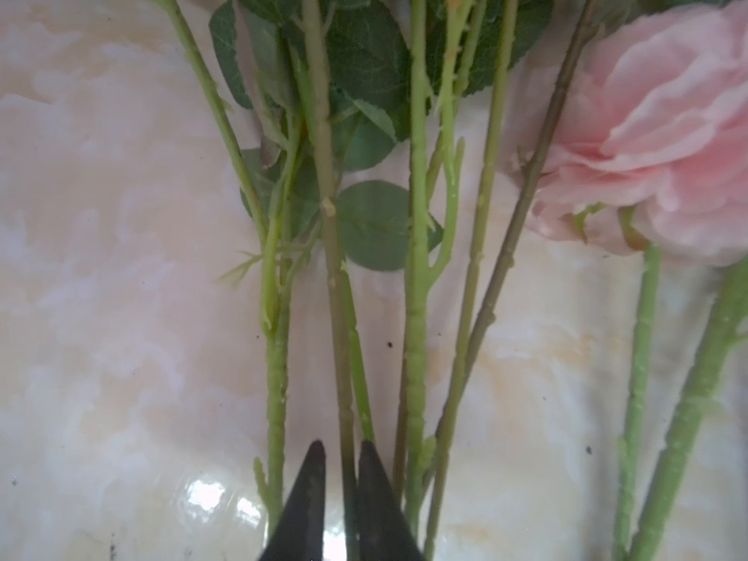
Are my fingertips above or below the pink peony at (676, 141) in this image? In the image, the fingertips are below the pink peony at (676, 141).
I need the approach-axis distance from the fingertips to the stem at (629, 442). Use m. Around 0.013 metres to go.
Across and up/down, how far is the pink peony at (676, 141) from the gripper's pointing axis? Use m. You'd move 0.084 metres to the right and 0.082 metres up.
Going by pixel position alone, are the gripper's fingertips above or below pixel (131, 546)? The gripper's fingertips appear above pixel (131, 546) in the picture.
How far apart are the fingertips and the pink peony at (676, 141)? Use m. That's about 0.119 metres.
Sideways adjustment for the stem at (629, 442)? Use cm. 10.5 centimetres to the right.
